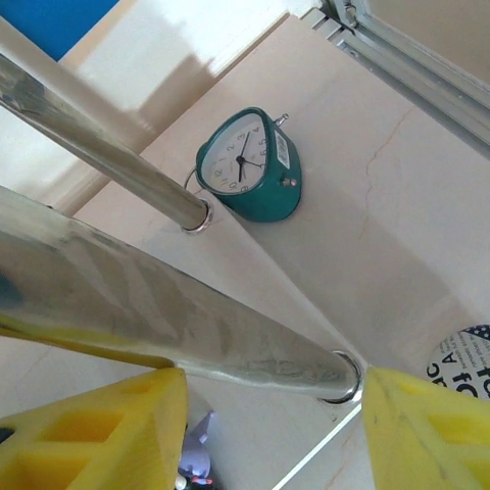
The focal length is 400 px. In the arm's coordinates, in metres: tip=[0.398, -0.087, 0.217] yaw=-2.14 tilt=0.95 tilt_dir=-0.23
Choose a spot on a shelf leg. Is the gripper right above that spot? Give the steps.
Shelf leg: pixel (149, 316)
Where the gripper would land: (406, 408)
Gap right in the picture ≈ -0.020 m
Gap up in the picture ≈ 0.015 m
Picture right, in the arm's axes = (cos(yaw), sin(yaw)) = (cos(-2.14), sin(-2.14)) = (-0.539, -0.842)
Picture up, in the arm's axes = (-sin(yaw), cos(yaw)) = (0.842, -0.539)
Move = gap right × picture right + gap up × picture up = -0.020 × (-0.539, -0.842) + 0.015 × (0.842, -0.539) = (0.023, 0.009) m
Target = tip + move = (0.398, -0.087) + (0.023, 0.009) = (0.421, -0.078) m
Distance to move = √(0.023² + 0.009²) = 0.025 m
Lined up (within 0.02 m)? 0.025 ≥ 0.02, so no
